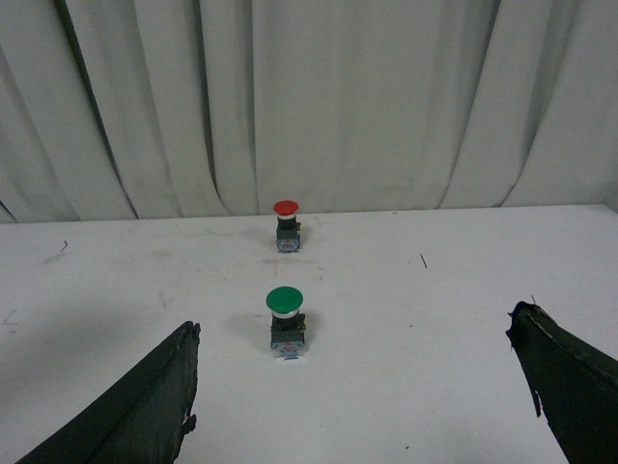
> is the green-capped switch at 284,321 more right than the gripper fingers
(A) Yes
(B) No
B
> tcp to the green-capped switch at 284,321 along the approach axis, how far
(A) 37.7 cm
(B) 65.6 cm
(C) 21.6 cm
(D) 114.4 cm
C
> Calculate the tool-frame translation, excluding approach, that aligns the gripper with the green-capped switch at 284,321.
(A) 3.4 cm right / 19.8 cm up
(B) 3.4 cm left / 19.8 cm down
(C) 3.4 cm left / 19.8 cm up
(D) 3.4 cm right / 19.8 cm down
B
